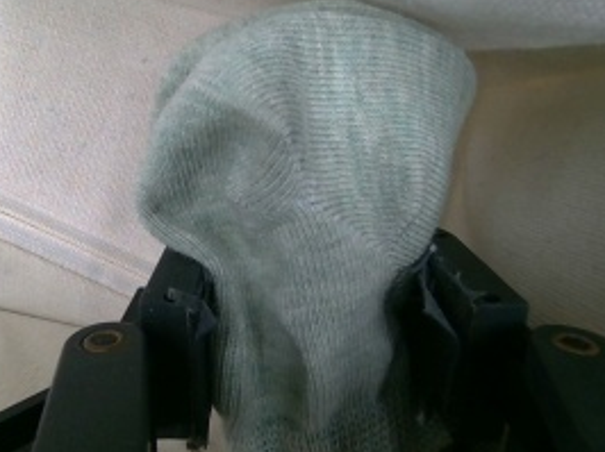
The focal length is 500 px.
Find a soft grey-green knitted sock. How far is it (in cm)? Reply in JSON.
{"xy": [315, 98], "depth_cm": 8.4}
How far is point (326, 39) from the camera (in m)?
0.082
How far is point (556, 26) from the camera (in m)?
0.069
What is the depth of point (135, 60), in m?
0.138
